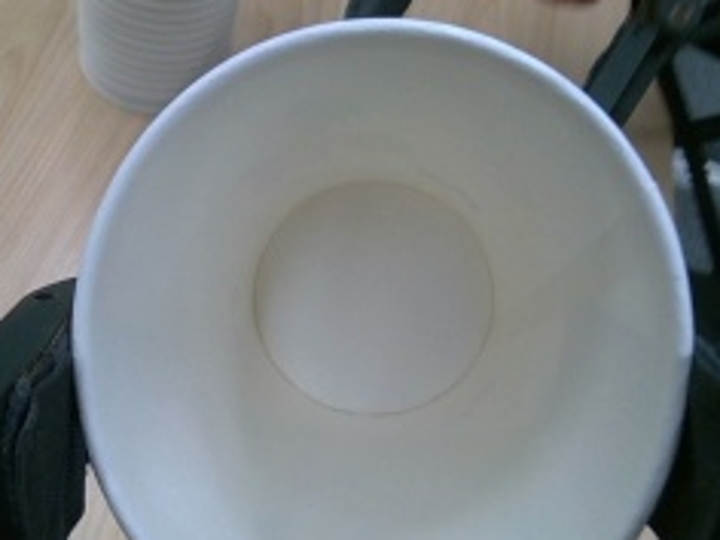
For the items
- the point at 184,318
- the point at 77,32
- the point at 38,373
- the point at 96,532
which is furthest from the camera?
the point at 77,32

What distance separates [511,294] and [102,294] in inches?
2.67

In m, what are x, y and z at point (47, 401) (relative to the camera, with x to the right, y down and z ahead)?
(-0.036, 0.015, 0.071)

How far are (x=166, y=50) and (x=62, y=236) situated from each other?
9.5 cm

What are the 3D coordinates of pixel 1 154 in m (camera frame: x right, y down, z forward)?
(-0.158, -0.052, 0.277)

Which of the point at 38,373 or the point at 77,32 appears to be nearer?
the point at 38,373

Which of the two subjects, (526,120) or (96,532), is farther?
(96,532)

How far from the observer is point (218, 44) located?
1.018 ft

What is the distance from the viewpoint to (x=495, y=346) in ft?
0.394

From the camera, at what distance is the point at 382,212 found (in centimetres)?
12.2

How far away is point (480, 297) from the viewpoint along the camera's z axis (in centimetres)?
12.5

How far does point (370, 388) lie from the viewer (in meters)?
0.130

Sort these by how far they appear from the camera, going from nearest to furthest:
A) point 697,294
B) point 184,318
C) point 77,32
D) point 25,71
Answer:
1. point 184,318
2. point 25,71
3. point 77,32
4. point 697,294

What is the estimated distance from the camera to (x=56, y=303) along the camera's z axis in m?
0.083

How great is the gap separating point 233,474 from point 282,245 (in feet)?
0.152

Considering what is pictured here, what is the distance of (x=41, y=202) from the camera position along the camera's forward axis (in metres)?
0.271

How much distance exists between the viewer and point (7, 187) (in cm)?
27.0

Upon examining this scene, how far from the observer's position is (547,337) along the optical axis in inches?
4.08

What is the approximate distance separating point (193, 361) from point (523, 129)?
5.7 centimetres

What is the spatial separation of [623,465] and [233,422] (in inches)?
2.15

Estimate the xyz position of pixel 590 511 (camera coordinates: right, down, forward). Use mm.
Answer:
(28, 30, 85)

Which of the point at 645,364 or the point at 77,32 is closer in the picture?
the point at 645,364
